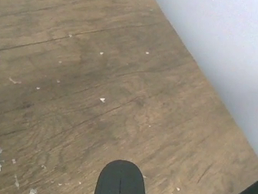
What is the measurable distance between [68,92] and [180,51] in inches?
13.23

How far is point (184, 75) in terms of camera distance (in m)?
0.607

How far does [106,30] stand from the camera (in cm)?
51.0

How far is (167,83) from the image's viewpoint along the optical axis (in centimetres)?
55.2

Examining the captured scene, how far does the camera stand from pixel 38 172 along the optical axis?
300 mm

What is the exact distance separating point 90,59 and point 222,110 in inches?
13.07

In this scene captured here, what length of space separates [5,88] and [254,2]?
1.720ft

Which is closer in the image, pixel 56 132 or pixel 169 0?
pixel 56 132

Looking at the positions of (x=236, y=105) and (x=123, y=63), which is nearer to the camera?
(x=123, y=63)

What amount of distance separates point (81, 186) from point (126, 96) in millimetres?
173

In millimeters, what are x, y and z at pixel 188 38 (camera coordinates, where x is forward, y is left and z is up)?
(725, -138, 135)

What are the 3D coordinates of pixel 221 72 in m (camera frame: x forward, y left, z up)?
(0.699, -0.209, 0.053)

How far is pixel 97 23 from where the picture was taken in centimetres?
50.2

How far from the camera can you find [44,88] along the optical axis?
1.188ft

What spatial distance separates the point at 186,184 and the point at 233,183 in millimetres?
130

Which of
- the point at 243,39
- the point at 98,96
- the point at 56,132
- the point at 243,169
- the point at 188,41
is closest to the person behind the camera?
the point at 56,132

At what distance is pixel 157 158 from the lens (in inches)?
17.01

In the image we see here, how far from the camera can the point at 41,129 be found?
0.329m

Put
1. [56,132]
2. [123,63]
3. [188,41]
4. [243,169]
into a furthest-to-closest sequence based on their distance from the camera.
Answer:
[188,41]
[243,169]
[123,63]
[56,132]

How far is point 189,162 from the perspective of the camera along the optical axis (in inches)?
18.73

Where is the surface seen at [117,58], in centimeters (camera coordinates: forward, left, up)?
(49.0, 1.8, 6.0)

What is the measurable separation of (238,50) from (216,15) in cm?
8.9

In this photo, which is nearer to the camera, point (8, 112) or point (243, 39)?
point (8, 112)
